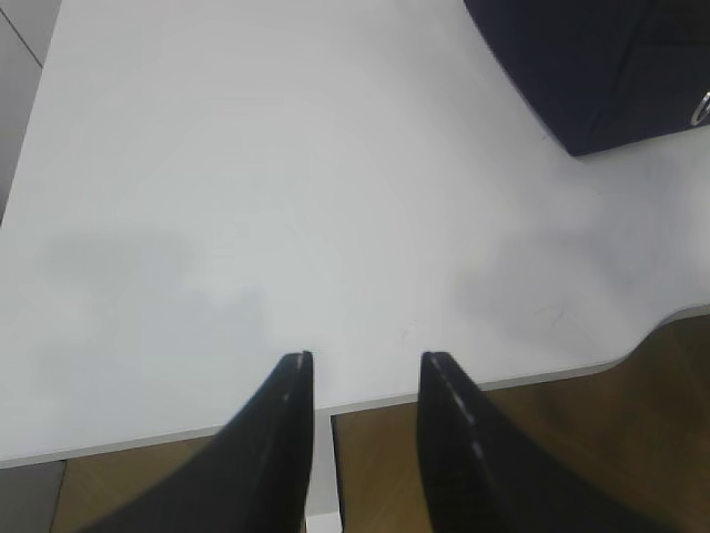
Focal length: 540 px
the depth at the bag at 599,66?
29.9 centimeters
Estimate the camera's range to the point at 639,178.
32.9 centimeters
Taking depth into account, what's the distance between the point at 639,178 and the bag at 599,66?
7.4 centimeters
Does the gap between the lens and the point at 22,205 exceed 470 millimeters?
No
